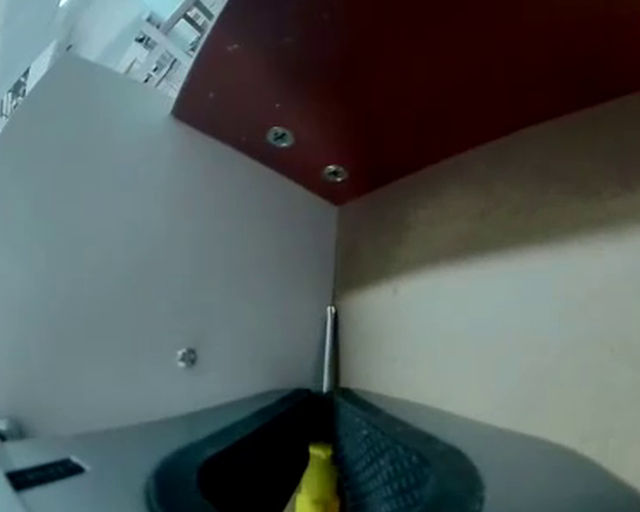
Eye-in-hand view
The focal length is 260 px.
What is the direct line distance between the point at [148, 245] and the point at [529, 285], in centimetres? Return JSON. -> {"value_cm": 13}
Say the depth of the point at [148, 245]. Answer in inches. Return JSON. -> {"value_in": 3}
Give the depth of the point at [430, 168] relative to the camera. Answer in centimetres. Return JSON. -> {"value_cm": 10}
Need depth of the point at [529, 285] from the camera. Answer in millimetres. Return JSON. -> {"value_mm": 68}
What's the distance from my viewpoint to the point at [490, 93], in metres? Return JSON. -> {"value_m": 0.07}
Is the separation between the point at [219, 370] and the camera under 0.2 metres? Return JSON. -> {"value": true}
